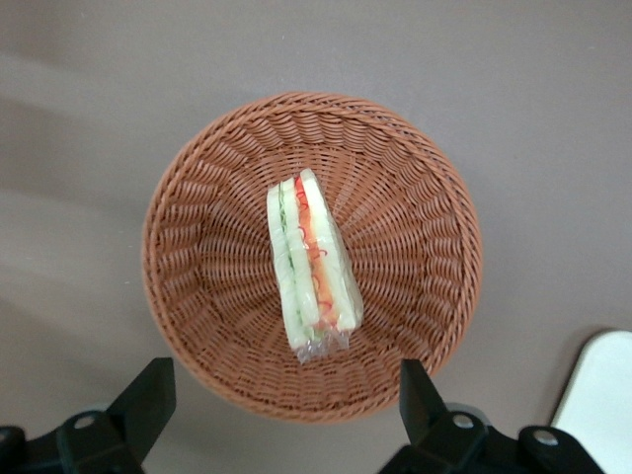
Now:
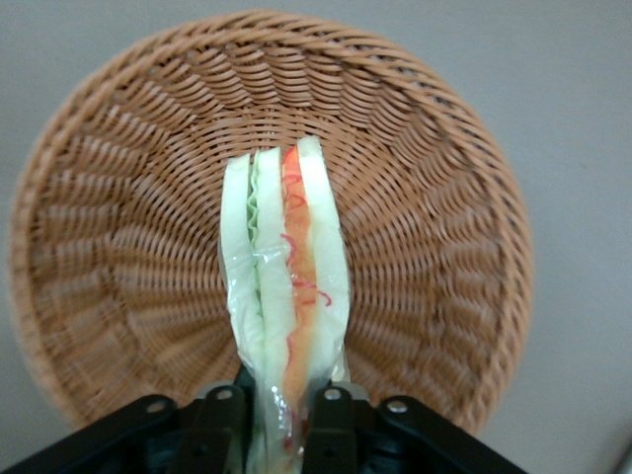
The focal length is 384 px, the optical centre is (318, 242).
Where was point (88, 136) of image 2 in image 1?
[185, 182]
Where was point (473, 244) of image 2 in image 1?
[441, 220]
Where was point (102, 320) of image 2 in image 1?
[198, 302]
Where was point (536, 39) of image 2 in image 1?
[470, 76]
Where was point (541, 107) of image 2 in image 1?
[480, 121]
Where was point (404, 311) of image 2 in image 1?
[403, 272]
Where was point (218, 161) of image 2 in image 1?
[266, 186]
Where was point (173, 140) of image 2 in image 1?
[233, 175]
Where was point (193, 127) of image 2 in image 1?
[246, 165]
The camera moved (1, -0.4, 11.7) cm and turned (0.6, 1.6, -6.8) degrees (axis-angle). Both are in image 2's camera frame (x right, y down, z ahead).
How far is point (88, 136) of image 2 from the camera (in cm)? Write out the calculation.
Match in image 1: (185, 182)
Lens distortion: small
Without the rotation = (185, 182) rotated by (-0.6, -1.6, 6.8) degrees = (181, 169)
Shift in x = 181 - 88 = 93 px
Pixels from centre = 181 - 318 = -137 px
Depth = (focal length * move right - pixels from centre * move ahead) / shift = (384 * 1 - (-137) * 11.7) / 93 = (384 - (-1602.9)) / 93 = 1986.9 / 93 = 21.4 cm
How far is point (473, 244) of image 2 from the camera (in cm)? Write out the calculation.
Match in image 1: (441, 220)
Lens distortion: small
Without the rotation = (441, 220) rotated by (-0.6, -1.6, 6.8) degrees = (431, 238)
Shift in x = 431 - 473 = -42 px
Pixels from centre = 431 - 318 = 113 px
Depth = (focal length * move right - pixels from centre * move ahead) / shift = (384 * 1 - 113 * 11.7) / (-42) = (384 - 1322.1) / (-42) = -938.1 / (-42) = 22.3 cm
